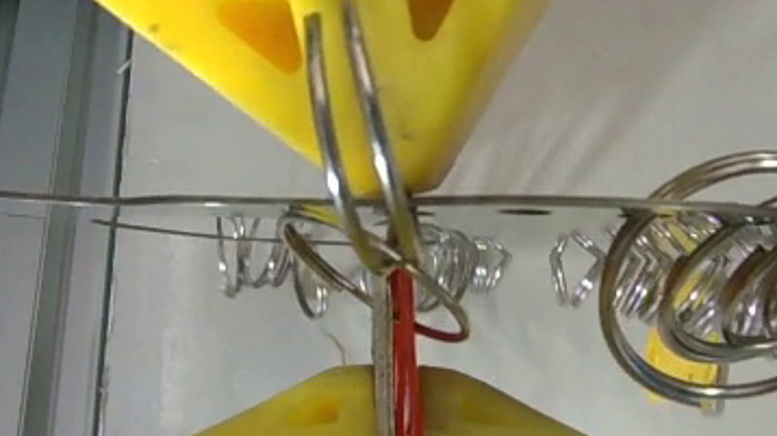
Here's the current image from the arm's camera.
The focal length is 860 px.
**Question:** Rotate the picture so its left edge becomes the top. Is the flat metal strip at (131, 202) now below or above the red-headed key at (400, 378)?
**Answer:** above

**Question:** To start with the rightmost of the two items in the image, which should the arm pick up, the red-headed key at (400, 378) or the flat metal strip at (131, 202)?
**Answer:** the red-headed key

